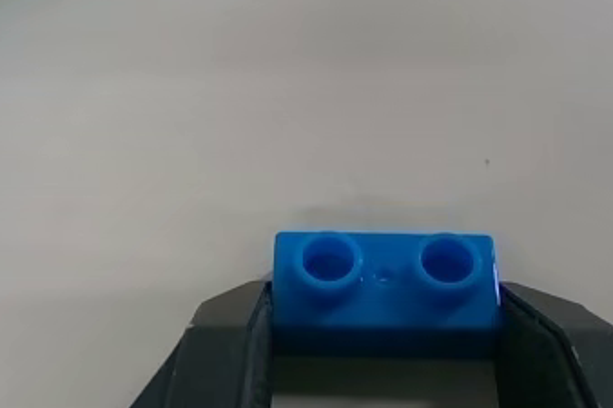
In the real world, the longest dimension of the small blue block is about 3 centimetres.
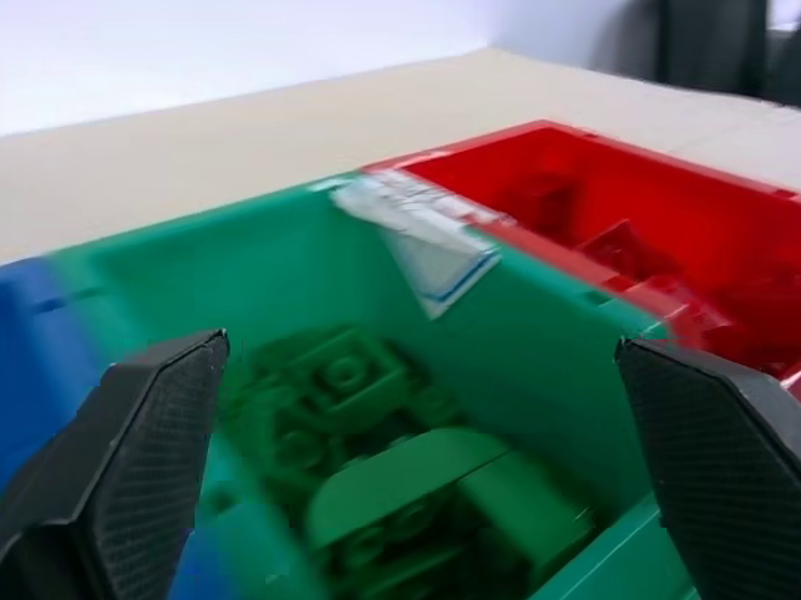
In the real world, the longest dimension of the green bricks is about 7 centimetres.
